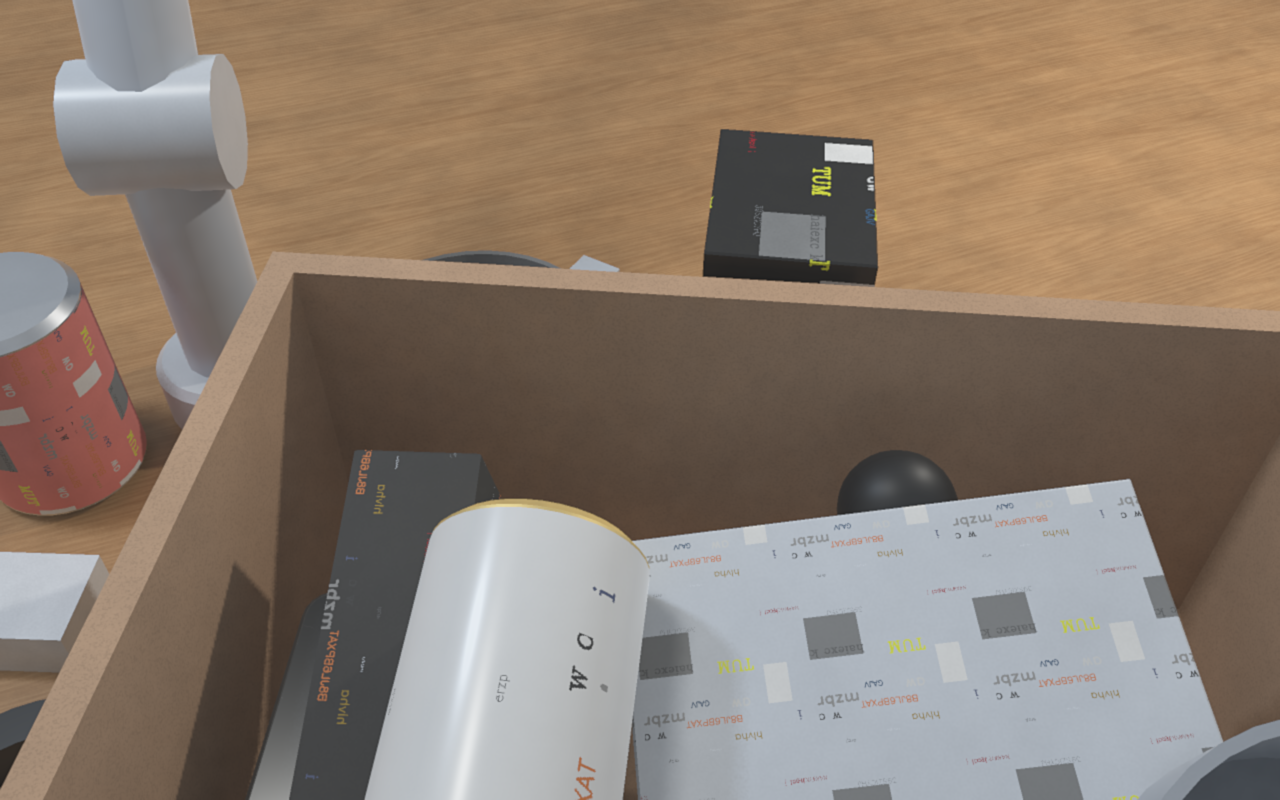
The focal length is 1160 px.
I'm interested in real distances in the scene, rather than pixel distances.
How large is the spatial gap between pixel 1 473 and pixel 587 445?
0.282 metres

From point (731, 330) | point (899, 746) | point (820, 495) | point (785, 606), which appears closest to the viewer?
point (899, 746)

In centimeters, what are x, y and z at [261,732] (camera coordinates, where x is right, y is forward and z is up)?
(-14.0, 42.8, -12.3)

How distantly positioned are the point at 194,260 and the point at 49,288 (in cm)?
6.2

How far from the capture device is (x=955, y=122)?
825 millimetres

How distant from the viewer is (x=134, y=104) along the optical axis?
477 millimetres

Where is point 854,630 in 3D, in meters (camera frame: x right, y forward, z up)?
(0.064, 0.345, -0.069)

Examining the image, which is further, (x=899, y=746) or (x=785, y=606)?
(x=785, y=606)

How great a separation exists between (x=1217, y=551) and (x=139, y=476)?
507 mm

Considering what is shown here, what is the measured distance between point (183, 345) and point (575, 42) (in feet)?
1.479

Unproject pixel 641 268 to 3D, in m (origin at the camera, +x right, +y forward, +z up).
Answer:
(0.001, 0.704, 0.080)

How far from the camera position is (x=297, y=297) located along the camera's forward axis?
1.429 feet

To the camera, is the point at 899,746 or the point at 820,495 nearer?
the point at 899,746

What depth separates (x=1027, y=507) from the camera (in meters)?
0.360

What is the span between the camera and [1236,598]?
1.547ft

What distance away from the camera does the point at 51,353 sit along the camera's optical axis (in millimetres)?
506

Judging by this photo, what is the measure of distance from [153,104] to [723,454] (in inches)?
10.89

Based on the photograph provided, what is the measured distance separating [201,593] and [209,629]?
0.050 ft

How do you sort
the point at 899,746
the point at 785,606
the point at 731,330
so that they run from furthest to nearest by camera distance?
the point at 731,330 > the point at 785,606 > the point at 899,746

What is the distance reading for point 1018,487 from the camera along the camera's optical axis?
0.478 m

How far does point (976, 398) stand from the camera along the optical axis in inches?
17.52

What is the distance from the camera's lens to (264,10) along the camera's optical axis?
3.079 feet

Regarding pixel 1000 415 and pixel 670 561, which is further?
pixel 1000 415
